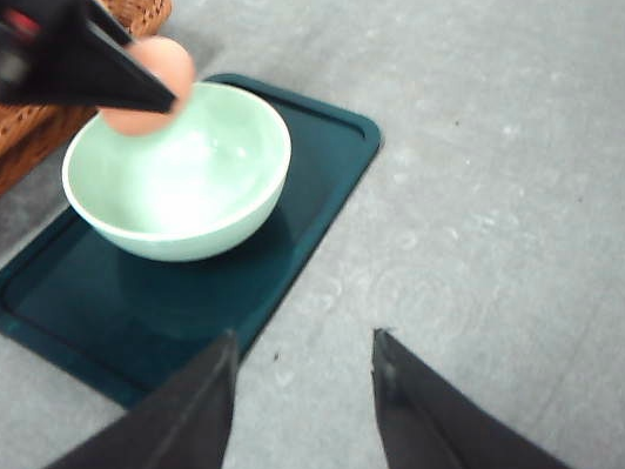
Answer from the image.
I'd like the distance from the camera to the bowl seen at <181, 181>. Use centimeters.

36.2

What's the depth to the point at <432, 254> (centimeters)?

34.7

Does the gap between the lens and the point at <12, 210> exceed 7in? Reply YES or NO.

YES

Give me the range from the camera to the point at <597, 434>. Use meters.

0.280

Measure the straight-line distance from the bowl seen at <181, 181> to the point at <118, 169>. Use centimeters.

4.2

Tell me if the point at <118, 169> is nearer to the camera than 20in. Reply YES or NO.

YES

